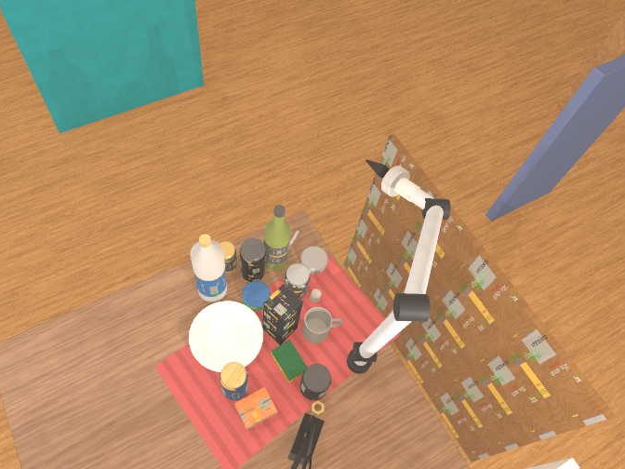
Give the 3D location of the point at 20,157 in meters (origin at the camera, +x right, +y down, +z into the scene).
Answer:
(-1.443, -0.380, 2.585)

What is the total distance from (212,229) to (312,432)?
150.2cm

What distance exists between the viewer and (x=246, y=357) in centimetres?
149.7

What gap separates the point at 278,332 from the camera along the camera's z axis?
4.794 feet

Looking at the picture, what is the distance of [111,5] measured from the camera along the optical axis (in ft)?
7.413

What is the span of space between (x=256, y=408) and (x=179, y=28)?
1.904 m

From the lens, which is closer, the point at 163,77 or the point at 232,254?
the point at 232,254

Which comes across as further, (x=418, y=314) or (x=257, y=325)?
(x=257, y=325)

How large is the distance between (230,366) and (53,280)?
132.8 cm

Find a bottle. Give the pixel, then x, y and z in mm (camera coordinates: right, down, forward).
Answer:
(277, 240), at (-98, 17, 1485)

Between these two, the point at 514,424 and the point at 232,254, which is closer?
the point at 232,254

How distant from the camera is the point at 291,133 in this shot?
2.829 m

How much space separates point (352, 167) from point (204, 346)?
4.968 feet

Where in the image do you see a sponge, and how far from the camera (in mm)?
(288, 360), 1488 mm

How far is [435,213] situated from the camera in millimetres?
1298

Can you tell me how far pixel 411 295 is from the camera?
1.012m

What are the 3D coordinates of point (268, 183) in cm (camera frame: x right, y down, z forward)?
(-22.2, -25.4, 265.7)

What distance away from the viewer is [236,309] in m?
1.564

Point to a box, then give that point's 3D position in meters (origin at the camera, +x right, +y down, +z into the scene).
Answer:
[281,314], at (-0.080, 0.204, 1.363)

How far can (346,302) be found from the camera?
162.3 centimetres
